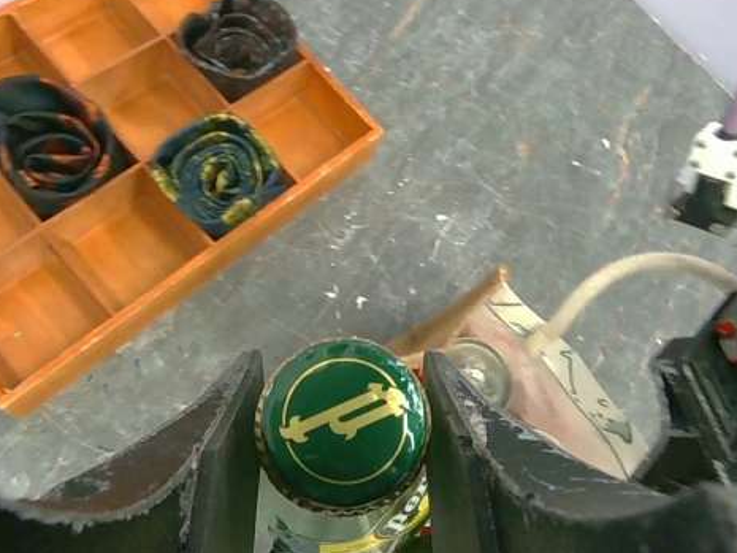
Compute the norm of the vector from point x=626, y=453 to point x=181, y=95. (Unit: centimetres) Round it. 44 centimetres
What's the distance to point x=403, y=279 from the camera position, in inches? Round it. 21 inches
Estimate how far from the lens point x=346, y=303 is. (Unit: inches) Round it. 20 inches
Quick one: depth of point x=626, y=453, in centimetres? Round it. 37 centimetres
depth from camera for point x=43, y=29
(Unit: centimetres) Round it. 51 centimetres
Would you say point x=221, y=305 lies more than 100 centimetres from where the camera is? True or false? false
